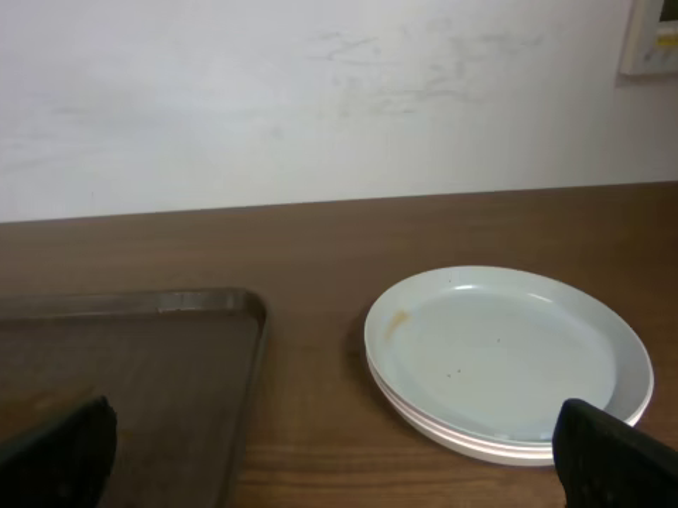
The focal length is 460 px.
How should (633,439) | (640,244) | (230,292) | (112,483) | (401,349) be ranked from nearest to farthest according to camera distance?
(633,439)
(112,483)
(401,349)
(230,292)
(640,244)

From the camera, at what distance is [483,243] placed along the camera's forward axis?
49.2cm

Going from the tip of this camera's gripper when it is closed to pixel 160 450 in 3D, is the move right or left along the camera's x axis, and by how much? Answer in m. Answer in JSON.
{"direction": "left", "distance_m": 0.112}

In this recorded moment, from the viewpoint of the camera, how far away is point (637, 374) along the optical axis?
29.5 centimetres

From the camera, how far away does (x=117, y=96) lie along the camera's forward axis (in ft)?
1.813

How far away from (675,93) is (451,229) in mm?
323

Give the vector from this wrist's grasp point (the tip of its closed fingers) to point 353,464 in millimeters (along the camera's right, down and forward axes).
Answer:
(10, 91, 177)

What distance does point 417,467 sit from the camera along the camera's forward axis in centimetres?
26.7

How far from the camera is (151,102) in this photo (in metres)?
0.557

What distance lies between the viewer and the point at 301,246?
0.513 m

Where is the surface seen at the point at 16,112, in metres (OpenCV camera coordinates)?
(-0.404, -0.177, 0.561)

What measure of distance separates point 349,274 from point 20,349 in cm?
29.9

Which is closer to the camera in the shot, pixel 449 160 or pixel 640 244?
pixel 640 244

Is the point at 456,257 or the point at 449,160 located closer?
the point at 456,257

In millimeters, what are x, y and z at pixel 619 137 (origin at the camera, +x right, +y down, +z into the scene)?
(352, -146, 576)

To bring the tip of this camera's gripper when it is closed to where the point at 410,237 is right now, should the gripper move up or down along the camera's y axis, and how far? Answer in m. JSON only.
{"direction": "up", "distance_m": 0.052}

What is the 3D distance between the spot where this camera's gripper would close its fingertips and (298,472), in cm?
20.0

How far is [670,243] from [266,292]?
1.345ft

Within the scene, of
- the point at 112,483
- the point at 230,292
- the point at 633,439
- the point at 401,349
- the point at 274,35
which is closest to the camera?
the point at 633,439

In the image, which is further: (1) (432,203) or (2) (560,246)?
(1) (432,203)

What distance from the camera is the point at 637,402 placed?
274mm

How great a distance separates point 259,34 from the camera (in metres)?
0.521

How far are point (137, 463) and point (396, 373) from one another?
6.92 inches

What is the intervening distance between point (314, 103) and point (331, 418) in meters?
0.389

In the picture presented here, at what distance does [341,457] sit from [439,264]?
23.8 cm

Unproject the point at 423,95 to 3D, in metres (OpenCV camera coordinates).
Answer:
(0.101, -0.192, 0.554)

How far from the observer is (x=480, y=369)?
0.325m
